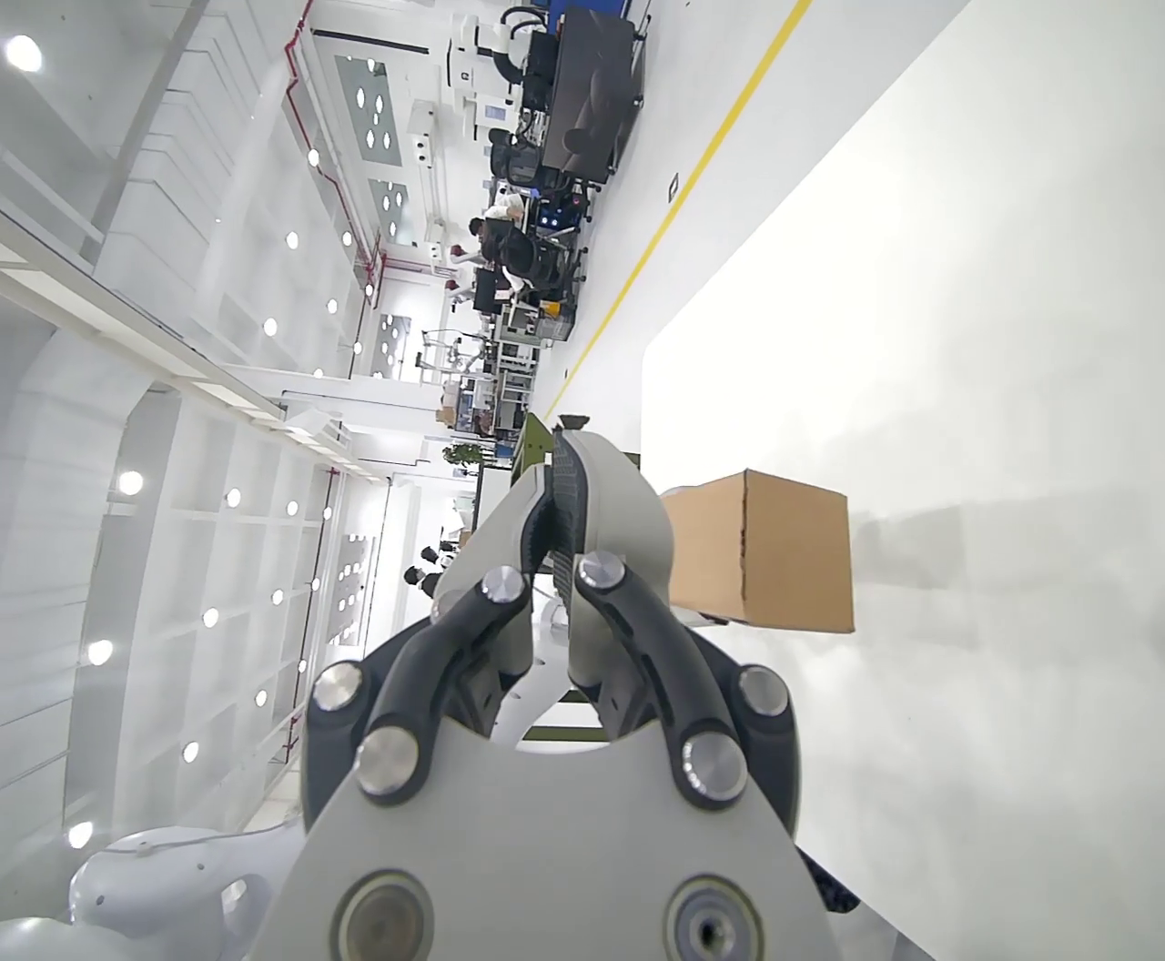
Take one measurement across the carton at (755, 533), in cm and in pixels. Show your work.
True span ≈ 8.2 cm
Endpoints: (753, 470), (760, 627)
Span in the image = √((760 - 753)² + (627 - 470)²) = 157 px
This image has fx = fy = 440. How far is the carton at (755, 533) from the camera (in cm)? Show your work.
Depth = focal length × true span / span in the image = 440 × 8.2 / 157 = 23.0 cm
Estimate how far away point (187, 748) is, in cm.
409.6
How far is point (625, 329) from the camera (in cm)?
257.0
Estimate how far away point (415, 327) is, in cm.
639.6
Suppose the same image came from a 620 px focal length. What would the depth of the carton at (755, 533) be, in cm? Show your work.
Depth = focal length × true span / span in the image = 620 × 8.2 / 157 = 32.4 cm
